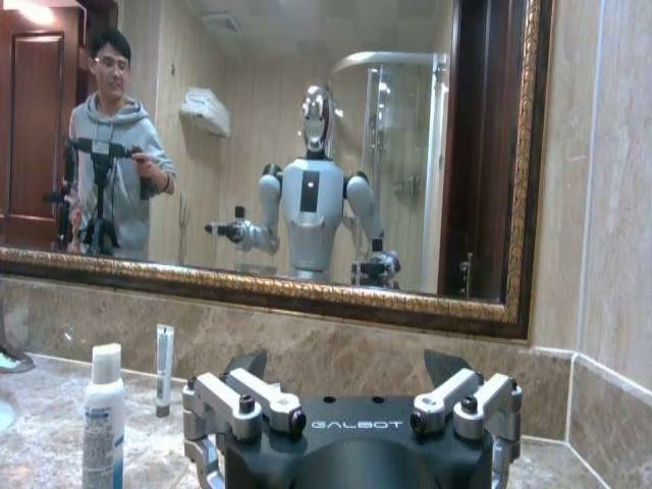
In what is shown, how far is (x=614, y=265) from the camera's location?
1.709ft

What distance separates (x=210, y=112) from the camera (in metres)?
2.620

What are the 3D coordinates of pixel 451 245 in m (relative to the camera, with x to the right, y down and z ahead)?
(0.627, -0.026, 1.688)

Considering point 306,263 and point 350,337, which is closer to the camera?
point 350,337

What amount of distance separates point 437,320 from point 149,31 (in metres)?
2.525

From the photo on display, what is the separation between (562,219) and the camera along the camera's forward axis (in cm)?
61.0

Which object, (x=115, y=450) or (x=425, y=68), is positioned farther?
(x=425, y=68)

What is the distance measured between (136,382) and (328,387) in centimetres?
38.7

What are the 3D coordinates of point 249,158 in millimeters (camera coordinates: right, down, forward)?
(-786, -689, 3261)

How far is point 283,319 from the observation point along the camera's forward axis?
662 mm

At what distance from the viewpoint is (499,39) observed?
1453 millimetres

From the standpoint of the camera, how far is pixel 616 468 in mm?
479

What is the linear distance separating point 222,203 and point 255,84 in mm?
940

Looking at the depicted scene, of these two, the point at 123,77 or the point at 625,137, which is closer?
the point at 625,137

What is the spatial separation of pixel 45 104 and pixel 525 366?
287.8 cm

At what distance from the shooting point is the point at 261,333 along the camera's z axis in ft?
2.194

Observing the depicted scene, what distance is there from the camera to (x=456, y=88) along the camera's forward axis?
5.522 ft

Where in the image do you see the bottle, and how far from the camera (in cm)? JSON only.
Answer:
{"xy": [103, 414], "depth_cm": 35.7}
